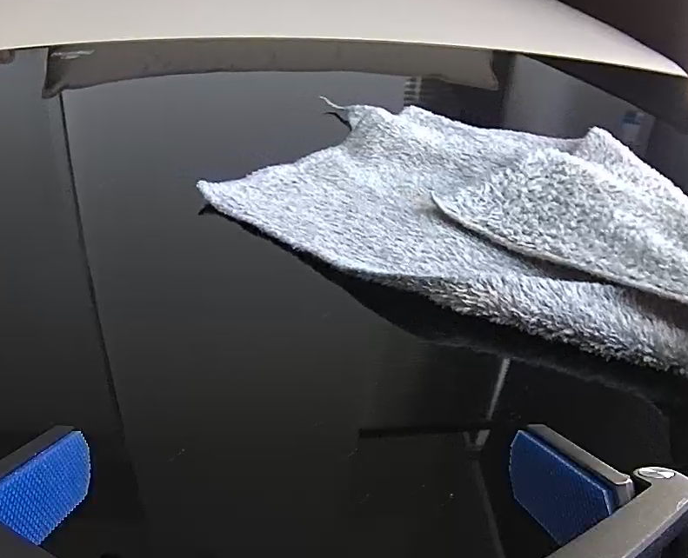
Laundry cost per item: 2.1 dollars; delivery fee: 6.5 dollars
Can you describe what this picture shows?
A fluffy grey towel lies partly folded on a shiny black surface, with two blue-padded gripper fingers at the bottom of the view.

Give me the direct distance from the spot at pixel (346,463) to the spot at pixel (429,182). (Unit: cm) Roughly is fine. Spell it out.
seventeen centimetres

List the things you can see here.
Grey towel, glossy black surface, blue gripper pads

Hey, which is nearer the camera, the spot at pixel (595,346) or the grey fluffy towel @ (517,227)?
the spot at pixel (595,346)

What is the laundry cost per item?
The laundry cost per item is 2.1 dollars.

Tell me how far into the scene the spot at pixel (327,167) sits, measured from the camera. (Unit: cm) Roughly is fine. Spell it out.
thirty-three centimetres

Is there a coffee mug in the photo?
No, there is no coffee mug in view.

